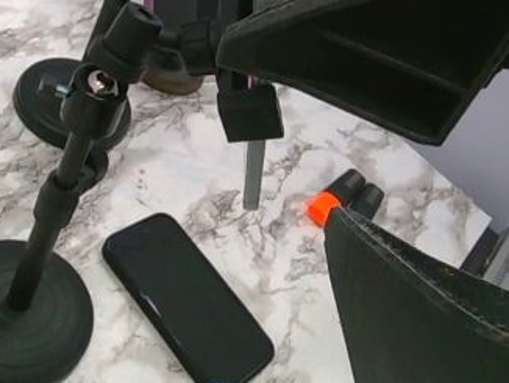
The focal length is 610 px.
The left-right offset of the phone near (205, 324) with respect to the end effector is 1.3 inches right.
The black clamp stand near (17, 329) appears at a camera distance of 15.8 inches.
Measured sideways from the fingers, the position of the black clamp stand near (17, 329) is 3.7 inches left.
